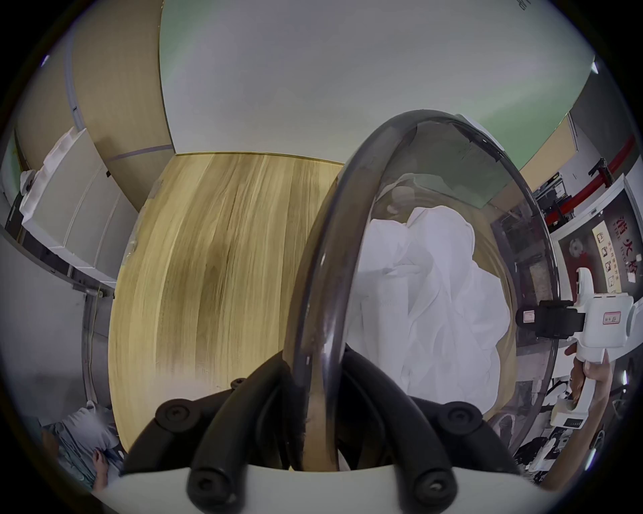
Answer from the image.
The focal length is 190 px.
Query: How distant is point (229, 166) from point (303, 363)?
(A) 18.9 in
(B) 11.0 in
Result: (A) 18.9 in
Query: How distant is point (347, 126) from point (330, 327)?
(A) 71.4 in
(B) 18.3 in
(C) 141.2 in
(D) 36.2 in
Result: (B) 18.3 in
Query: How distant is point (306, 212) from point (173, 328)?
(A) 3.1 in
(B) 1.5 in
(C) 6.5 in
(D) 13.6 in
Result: (D) 13.6 in
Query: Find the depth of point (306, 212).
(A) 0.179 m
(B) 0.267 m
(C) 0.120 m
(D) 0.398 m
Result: (D) 0.398 m
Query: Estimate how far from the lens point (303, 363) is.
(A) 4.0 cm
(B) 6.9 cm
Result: (B) 6.9 cm
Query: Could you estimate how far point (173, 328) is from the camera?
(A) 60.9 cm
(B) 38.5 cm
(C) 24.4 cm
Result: (C) 24.4 cm
